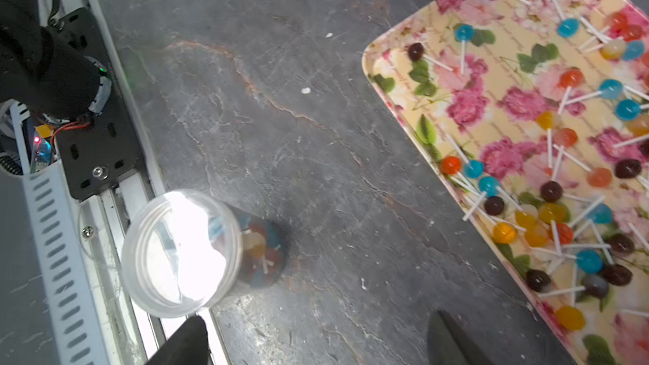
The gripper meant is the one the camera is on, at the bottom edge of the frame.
Determine the left-right offset of the flowered tray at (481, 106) from the fingertips. Roughly is fine. Answer in a sentence.
It comes to 14 cm to the right.

How far are you from the lid? Measure from the fingertips. Roughly is fine. Tell me briefly.
Looks like 9 cm.

Going 40 cm along the direction the fingers point: short of the flowered tray still? (yes/no)
no

